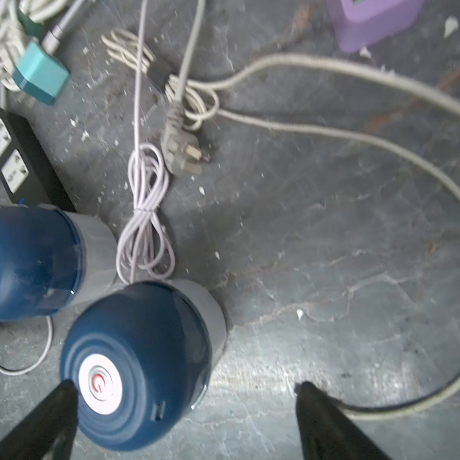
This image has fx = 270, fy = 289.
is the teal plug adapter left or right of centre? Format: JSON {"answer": "left"}
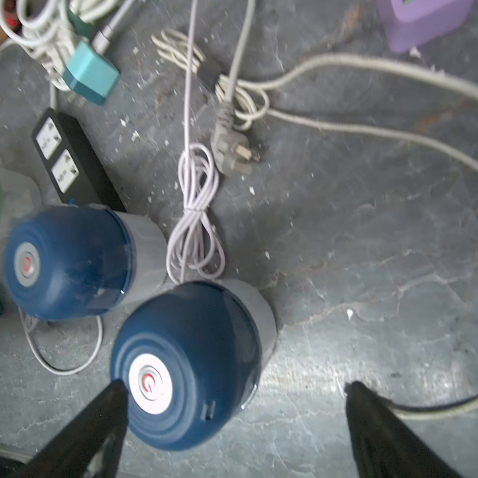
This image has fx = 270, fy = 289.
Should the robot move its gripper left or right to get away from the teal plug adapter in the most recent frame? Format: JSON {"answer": "right"}
